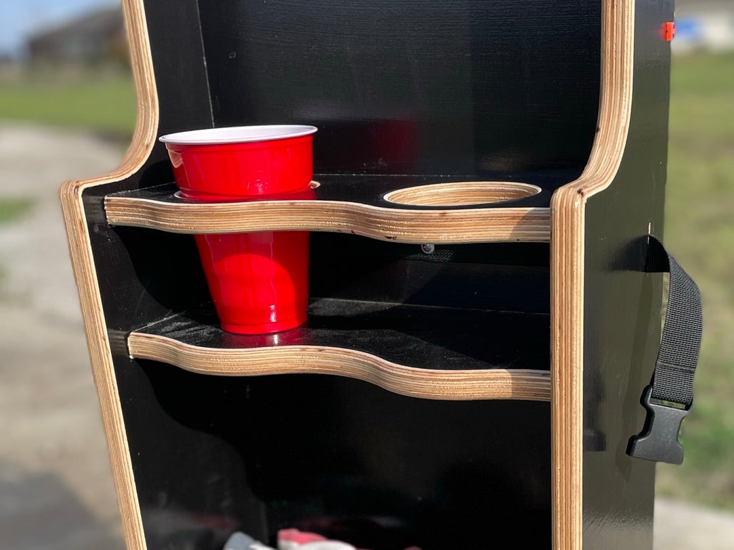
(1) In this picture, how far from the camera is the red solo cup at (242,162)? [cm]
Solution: 86.9 centimeters.
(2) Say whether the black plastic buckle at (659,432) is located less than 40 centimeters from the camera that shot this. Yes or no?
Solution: No.
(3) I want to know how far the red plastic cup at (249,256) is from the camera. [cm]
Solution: 89.5 centimeters.
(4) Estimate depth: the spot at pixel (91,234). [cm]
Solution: 92.5 centimeters.
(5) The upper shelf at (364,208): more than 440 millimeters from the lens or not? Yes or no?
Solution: Yes.
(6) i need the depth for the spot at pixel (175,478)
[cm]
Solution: 103.0 centimeters.
